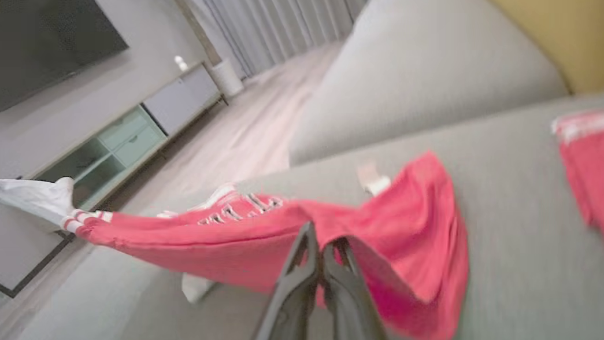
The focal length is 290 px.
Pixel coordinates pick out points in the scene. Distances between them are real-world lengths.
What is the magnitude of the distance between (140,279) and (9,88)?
2236mm

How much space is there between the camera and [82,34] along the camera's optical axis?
2330mm

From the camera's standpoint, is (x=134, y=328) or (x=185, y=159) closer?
(x=134, y=328)

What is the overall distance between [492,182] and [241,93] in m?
3.31

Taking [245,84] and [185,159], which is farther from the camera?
[245,84]

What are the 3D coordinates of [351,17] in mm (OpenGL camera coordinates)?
(553, 1670, -3340)

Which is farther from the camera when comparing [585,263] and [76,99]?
[76,99]

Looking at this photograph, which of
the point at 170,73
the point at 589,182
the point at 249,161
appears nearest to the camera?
the point at 589,182

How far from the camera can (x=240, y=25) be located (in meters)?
3.77

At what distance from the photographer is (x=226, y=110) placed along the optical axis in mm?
3072

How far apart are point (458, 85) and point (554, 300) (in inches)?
17.52

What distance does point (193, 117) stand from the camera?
2.74 meters

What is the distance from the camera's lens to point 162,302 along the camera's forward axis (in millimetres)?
349

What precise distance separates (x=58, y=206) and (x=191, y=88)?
9.073ft

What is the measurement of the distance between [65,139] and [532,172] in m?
2.69

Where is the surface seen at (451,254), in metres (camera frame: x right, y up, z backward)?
(0.116, -0.065, -0.209)

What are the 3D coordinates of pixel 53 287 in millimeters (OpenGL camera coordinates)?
(-1378, -643, -1529)

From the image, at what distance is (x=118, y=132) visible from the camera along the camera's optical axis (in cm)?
214.4

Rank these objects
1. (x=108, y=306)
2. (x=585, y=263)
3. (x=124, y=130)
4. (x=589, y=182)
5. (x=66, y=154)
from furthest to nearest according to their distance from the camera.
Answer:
(x=124, y=130) → (x=66, y=154) → (x=108, y=306) → (x=589, y=182) → (x=585, y=263)

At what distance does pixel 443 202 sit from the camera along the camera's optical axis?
0.25 meters

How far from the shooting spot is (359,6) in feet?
10.71

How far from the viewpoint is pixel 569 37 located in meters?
0.46

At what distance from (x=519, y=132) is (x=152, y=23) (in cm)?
347.9
